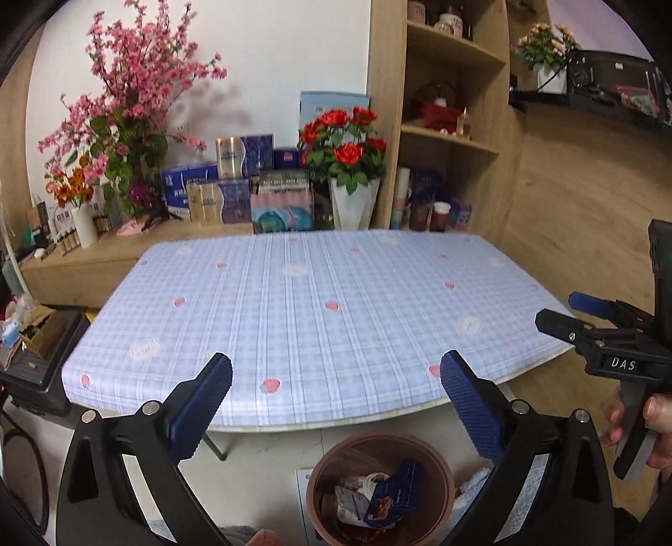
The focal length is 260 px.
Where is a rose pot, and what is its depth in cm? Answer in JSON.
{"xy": [353, 211], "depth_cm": 82.6}
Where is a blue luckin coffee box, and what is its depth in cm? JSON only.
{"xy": [176, 179], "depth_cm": 88.3}
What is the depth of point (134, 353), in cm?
34.7
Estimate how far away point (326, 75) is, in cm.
83.0
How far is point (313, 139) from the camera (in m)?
0.68
